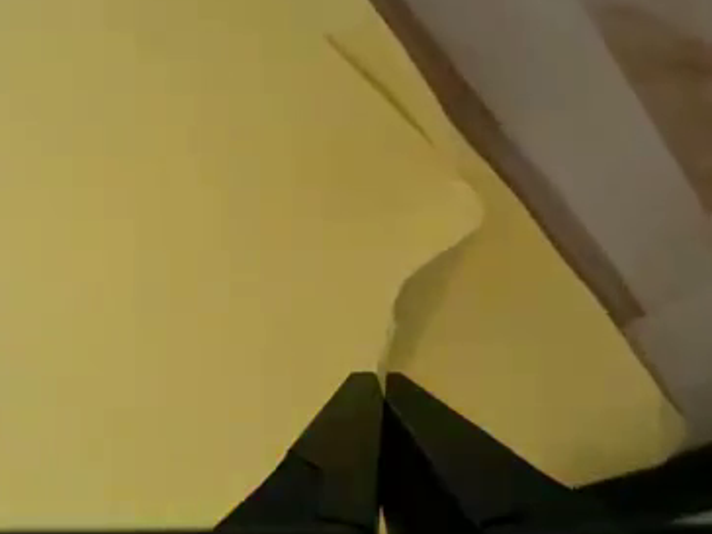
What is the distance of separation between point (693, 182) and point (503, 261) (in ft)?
0.16

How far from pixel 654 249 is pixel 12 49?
0.541ft

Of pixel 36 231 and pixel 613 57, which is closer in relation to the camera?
pixel 613 57

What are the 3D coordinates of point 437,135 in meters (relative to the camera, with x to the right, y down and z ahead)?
(0.019, -0.031, 0.154)

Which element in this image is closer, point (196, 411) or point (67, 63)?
point (67, 63)

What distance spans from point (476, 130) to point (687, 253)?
0.201ft

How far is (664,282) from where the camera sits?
6.54 inches

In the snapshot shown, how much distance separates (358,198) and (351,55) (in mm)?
36

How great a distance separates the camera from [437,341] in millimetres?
188

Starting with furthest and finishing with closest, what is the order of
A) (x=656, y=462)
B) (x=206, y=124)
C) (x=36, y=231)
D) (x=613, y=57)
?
(x=656, y=462) > (x=36, y=231) > (x=206, y=124) > (x=613, y=57)

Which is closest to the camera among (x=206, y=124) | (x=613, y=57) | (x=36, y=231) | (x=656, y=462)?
(x=613, y=57)

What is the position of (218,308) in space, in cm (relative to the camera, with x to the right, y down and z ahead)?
(-4.1, 1.2, 18.7)

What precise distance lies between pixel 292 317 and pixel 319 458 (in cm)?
11.5

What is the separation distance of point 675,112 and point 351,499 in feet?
0.40

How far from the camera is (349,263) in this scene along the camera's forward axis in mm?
175

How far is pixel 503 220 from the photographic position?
0.542 feet

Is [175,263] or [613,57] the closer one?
[613,57]

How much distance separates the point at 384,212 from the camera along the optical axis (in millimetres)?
166

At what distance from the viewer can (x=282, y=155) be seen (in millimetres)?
161

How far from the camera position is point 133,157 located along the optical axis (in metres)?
0.17

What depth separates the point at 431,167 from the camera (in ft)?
0.52

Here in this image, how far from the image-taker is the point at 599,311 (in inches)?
6.94

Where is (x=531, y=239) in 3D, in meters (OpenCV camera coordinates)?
(0.045, -0.007, 0.168)
